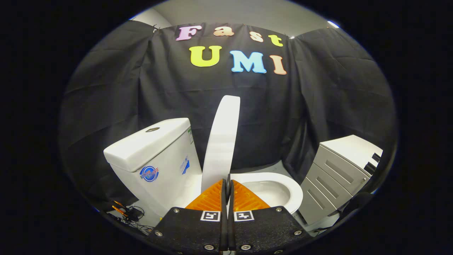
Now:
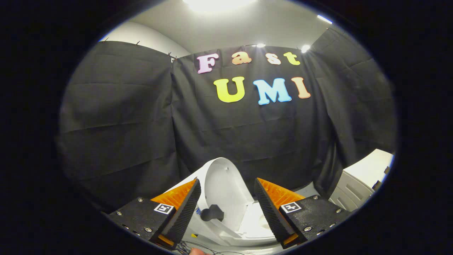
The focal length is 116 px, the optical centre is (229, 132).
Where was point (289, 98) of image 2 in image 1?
[264, 71]
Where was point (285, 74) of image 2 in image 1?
[265, 51]
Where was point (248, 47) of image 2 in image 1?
[234, 24]
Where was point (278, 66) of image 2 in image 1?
[259, 43]
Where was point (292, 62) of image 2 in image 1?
[274, 43]
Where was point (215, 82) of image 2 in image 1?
[191, 48]
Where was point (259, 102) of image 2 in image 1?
[233, 69]
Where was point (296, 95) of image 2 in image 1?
[272, 69]
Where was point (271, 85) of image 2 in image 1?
[247, 57]
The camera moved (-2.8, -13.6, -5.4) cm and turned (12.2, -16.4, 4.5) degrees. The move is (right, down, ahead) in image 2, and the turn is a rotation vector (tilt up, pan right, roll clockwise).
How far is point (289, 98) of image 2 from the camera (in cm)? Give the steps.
In image 1: (264, 71)
Lens distortion: too large to triangulate
Estimated depth ≈ 104.3 cm
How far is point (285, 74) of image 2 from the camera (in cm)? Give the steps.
In image 1: (265, 51)
Lens distortion: too large to triangulate
Estimated depth ≈ 107.2 cm
